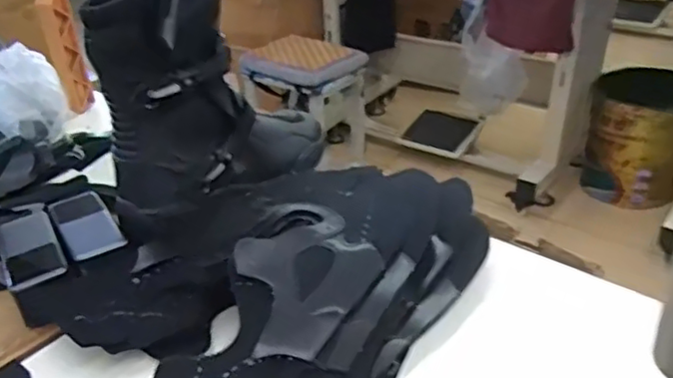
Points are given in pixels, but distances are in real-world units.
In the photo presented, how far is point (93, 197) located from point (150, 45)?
214mm

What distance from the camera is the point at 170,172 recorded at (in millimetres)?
665

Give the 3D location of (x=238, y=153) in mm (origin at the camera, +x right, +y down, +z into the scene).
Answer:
(-109, -40, 712)

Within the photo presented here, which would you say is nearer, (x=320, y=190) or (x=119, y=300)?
(x=119, y=300)

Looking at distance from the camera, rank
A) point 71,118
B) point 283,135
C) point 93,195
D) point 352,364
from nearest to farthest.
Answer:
point 352,364 < point 93,195 < point 283,135 < point 71,118

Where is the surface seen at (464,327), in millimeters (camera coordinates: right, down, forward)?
(108, 118, 563)

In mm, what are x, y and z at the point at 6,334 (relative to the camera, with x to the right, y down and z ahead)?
(-315, 139, 587)

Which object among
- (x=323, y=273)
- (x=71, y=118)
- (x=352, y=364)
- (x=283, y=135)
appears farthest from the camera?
(x=71, y=118)

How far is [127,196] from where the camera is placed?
67.1cm

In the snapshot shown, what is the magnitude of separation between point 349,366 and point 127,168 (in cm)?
32.1

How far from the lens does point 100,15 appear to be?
0.576 meters

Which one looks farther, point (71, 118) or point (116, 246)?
point (71, 118)

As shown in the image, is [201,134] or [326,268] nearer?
[326,268]

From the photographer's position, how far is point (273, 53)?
96.49 inches

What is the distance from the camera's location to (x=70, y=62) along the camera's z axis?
1.034 metres

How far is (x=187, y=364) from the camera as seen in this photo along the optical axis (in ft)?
1.617

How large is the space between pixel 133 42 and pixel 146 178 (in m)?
0.144

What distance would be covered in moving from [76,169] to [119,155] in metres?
0.236

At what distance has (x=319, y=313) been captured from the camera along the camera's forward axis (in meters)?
0.524

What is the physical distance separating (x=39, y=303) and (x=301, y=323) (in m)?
0.260

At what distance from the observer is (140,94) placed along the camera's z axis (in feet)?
2.033

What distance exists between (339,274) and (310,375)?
9.7cm

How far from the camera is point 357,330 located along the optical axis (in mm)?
522
